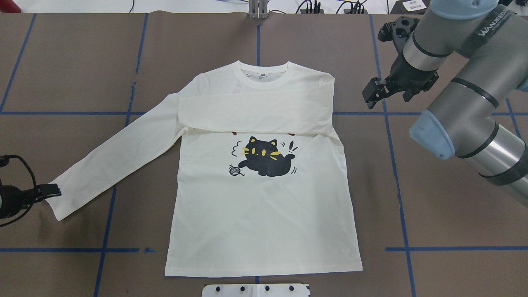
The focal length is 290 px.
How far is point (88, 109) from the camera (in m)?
0.896
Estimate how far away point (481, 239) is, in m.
0.777
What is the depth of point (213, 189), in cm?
81.0
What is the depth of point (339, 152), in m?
0.854
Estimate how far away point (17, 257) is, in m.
0.737
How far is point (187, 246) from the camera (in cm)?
75.7
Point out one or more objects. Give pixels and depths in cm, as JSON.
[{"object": "aluminium frame post", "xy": [258, 9], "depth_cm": 99.3}]
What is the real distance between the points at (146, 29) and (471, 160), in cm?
102.5
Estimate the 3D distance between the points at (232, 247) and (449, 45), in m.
0.641
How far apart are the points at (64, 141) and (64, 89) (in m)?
0.188
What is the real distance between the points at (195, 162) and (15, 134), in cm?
55.0
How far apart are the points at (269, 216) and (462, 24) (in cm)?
58.8
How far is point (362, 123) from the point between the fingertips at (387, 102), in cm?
20.2
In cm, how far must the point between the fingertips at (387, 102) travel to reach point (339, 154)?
21.6
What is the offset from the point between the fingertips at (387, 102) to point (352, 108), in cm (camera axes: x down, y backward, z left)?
-1.5, -21.4, 1.9
